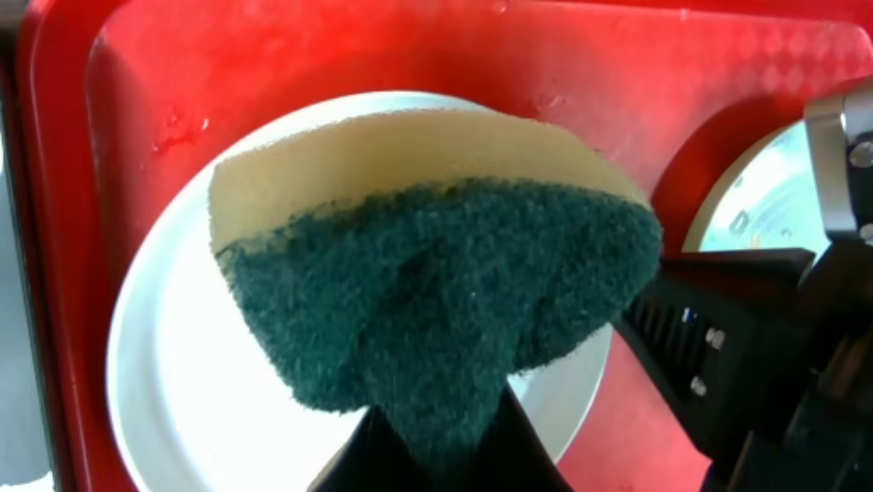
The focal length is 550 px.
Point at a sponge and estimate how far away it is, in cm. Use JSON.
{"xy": [434, 238], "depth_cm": 6.4}
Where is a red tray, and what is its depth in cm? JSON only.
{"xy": [207, 24], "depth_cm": 17.6}
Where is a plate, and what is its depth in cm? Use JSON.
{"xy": [219, 438], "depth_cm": 20.1}
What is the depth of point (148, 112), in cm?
17.4
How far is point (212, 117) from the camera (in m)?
0.182
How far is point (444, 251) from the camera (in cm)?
6.5
